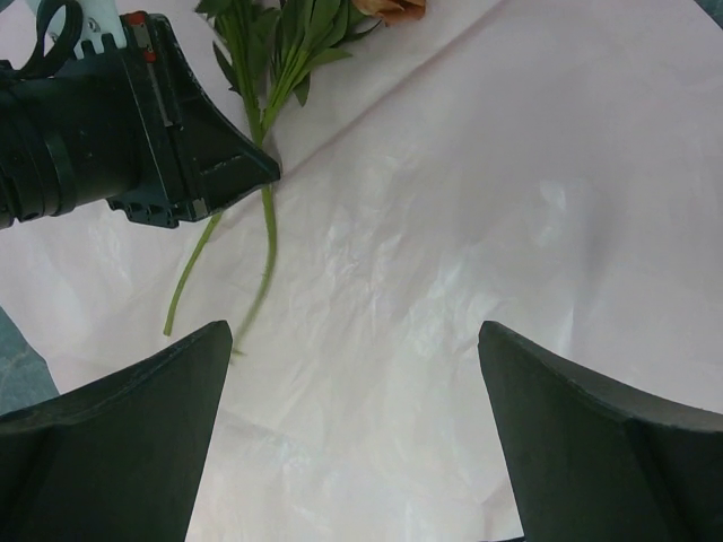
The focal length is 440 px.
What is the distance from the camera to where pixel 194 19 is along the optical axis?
0.329 m

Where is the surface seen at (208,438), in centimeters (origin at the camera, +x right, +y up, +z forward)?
(-4.5, -4.9, 13.0)

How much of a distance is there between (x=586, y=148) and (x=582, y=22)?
0.064m

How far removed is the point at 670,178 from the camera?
0.668 feet

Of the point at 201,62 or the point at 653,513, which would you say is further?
the point at 201,62

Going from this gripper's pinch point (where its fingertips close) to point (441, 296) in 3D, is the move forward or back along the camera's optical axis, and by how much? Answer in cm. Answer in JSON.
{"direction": "forward", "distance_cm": 11.4}

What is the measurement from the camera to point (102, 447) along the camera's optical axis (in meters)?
0.076

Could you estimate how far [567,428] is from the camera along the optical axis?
88 mm

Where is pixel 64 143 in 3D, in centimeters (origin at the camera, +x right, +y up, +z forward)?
(-12.4, 5.4, 18.3)

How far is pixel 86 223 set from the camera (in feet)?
1.325

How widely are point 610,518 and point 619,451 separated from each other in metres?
0.013

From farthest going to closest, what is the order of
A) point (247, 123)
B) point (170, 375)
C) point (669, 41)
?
1. point (247, 123)
2. point (669, 41)
3. point (170, 375)

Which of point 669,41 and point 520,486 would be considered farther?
point 669,41

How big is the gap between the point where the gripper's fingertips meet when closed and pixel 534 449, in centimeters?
6.6

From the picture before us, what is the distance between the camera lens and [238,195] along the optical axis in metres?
0.273

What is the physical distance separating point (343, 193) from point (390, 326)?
0.092 metres

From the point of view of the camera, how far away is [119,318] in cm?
40.0

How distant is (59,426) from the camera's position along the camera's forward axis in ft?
0.222

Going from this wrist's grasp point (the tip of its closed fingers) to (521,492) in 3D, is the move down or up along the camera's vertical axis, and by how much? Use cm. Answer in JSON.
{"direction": "down", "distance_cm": 3.6}

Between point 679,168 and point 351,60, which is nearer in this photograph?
point 679,168

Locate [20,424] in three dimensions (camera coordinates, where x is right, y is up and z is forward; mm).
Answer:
(-54, -24, 69)

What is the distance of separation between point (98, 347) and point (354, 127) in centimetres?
32.3

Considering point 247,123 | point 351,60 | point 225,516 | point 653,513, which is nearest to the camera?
point 653,513

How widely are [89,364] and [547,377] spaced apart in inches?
17.69

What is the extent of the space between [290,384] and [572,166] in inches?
9.26

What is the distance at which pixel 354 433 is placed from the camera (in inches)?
12.23

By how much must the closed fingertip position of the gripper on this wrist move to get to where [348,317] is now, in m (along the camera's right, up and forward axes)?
(-0.005, -0.010, 0.149)
